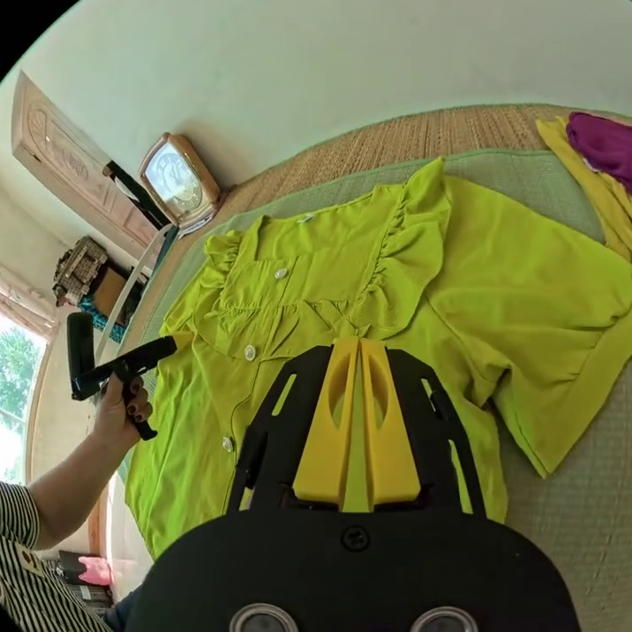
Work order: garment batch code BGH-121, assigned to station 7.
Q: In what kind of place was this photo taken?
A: A room indoors, beside a window
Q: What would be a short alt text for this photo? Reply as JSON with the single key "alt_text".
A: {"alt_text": "A gripper with yellow tips held over a lime-green ruffled blouse laid out flat, with a person holding another gripper at the left"}
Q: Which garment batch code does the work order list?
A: BGH-121
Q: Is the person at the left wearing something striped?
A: Yes, it's striped
Q: distance the point at (206, 489) and the point located at (173, 178)
Round it. Use a full sentence.
A: The estimated distance from the point located at (173, 178) to the point at (206, 489) is 106 centimeters.
